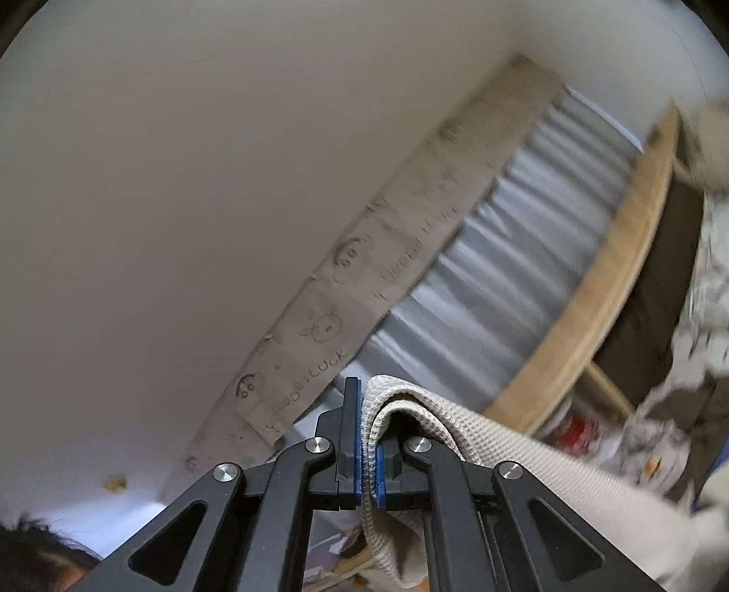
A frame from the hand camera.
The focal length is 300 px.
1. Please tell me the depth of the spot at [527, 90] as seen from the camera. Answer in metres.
roughly 0.820 m
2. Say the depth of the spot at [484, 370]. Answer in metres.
roughly 0.752 m
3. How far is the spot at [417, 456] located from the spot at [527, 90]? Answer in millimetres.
roughly 1295 mm
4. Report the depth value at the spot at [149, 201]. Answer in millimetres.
roughly 423 mm
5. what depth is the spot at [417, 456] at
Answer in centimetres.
roughly 7.6 cm
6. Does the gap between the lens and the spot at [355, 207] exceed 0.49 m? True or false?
true
